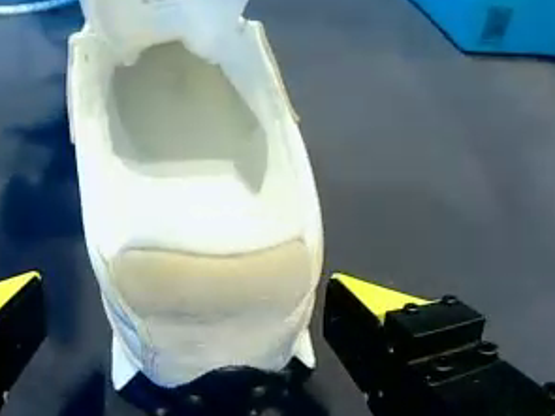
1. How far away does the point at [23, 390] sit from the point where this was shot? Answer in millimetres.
153 mm
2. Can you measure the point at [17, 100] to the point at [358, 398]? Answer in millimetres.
326 mm
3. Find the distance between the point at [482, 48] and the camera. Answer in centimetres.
38.7 cm
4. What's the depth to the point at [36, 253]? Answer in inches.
7.8 in
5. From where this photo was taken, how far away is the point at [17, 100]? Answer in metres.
0.268 m
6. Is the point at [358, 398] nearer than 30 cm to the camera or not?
yep
